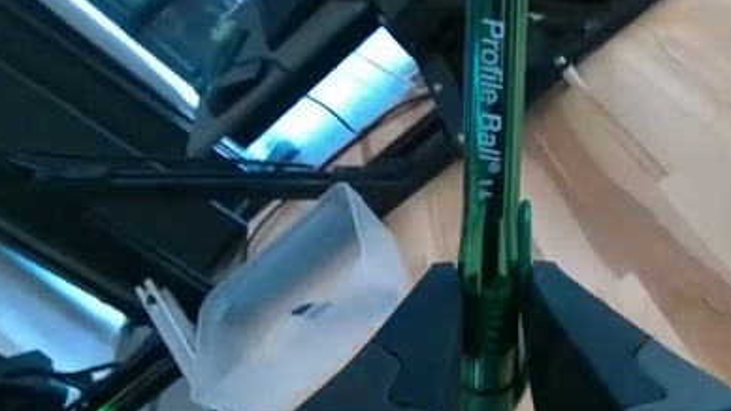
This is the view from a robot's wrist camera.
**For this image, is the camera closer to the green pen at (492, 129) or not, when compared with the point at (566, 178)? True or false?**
true

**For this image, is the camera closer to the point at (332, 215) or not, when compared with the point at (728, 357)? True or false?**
false

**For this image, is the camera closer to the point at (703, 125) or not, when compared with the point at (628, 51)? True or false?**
true

